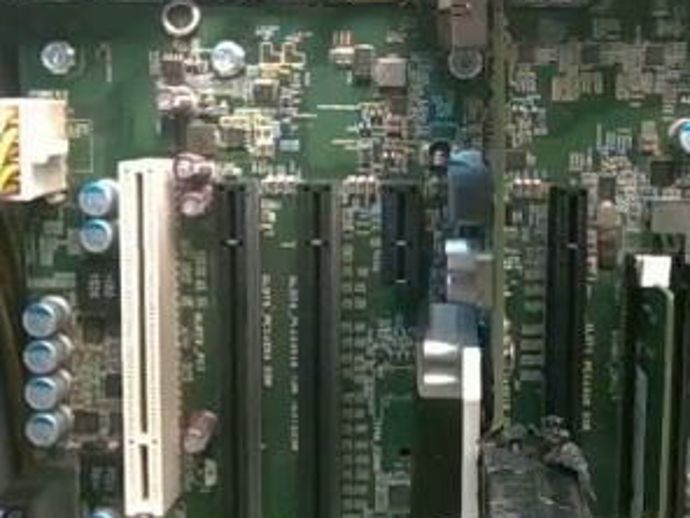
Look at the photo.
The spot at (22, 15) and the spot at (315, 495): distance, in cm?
~13.9 cm
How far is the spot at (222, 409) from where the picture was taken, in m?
~0.241 m
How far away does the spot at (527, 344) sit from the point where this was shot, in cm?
~22.9 cm
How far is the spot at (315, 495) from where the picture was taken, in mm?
~241 mm
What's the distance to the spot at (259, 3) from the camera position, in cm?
~22.6 cm
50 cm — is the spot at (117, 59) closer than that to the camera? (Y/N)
Y
